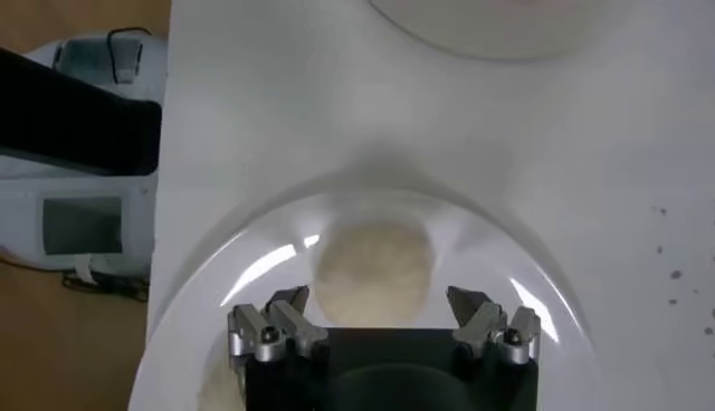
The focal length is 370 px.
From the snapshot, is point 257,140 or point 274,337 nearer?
point 274,337

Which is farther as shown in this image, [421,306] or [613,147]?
[613,147]

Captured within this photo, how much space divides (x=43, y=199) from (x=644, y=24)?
106.4cm

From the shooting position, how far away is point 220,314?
25.6 cm

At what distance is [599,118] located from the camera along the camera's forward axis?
1.018 ft

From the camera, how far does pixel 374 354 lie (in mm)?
152

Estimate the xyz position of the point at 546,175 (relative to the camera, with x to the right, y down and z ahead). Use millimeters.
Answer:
(151, -28, 301)

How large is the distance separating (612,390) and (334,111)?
30.4 cm

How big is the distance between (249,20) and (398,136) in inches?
6.39

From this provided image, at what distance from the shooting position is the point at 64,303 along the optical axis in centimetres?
103.5

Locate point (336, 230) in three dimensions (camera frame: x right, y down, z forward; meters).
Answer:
(-0.018, 0.015, 0.266)

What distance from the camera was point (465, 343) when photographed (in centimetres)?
15.4

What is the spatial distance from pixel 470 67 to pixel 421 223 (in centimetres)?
14.7

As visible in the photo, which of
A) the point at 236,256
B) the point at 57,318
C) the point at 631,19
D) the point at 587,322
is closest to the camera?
the point at 236,256

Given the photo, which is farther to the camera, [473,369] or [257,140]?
[257,140]

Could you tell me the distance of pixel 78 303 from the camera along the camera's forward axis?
1.035 m

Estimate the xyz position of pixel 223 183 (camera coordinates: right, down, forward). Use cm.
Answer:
(-10.8, -2.1, 29.1)

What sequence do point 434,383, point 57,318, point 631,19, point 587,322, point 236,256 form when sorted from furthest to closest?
1. point 57,318
2. point 631,19
3. point 587,322
4. point 236,256
5. point 434,383

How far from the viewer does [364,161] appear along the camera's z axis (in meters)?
0.297

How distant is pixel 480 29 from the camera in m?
0.315

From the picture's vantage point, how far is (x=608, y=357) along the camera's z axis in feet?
0.923

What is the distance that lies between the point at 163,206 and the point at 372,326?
0.186m

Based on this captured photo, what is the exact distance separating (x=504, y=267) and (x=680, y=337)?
0.158m
